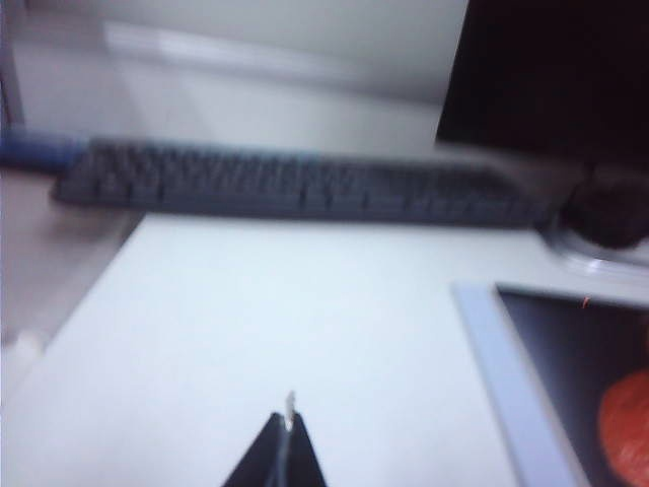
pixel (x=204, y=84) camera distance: 55.2 centimetres
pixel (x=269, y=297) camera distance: 30.1 centimetres
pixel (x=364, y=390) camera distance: 24.4 centimetres
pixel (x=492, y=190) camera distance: 47.4 centimetres
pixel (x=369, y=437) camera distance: 21.8 centimetres
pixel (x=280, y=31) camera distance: 54.4 centimetres
